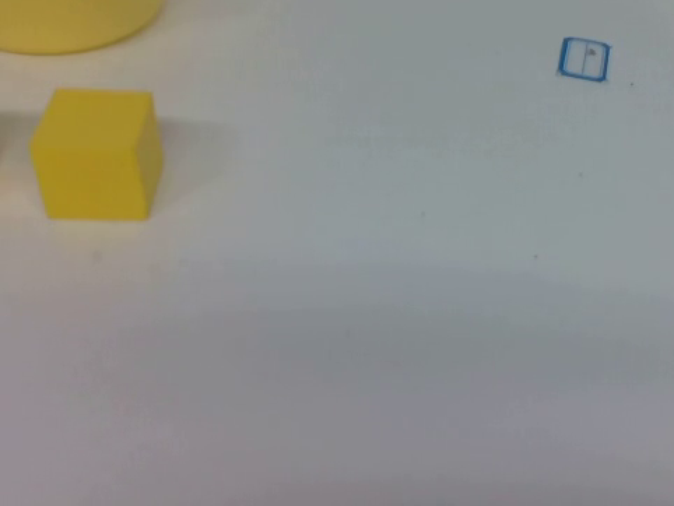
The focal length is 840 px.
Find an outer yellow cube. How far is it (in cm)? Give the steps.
Position in the image: (98, 141)
Endpoints: (32, 154), (161, 154)
Size in pixels = 161 − 32 = 129 px
True size ≈ 4.9 cm
Depth = focal length × true size ÷ size in pixels = 840 × 4.9 ÷ 129 = 31.9 cm
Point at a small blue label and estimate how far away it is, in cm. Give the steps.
Position in the image: (582, 58)
Endpoints: (561, 55), (608, 63)
Size in pixels = √((608 − 561)² + (63 − 55)²) = 48 px
True size ≈ 2.5 cm
Depth = focal length × true size ÷ size in pixels = 840 × 2.5 ÷ 48 = 43.8 cm
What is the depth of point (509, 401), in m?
0.29
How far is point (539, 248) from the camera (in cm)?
34.3
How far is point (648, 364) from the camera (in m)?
0.31
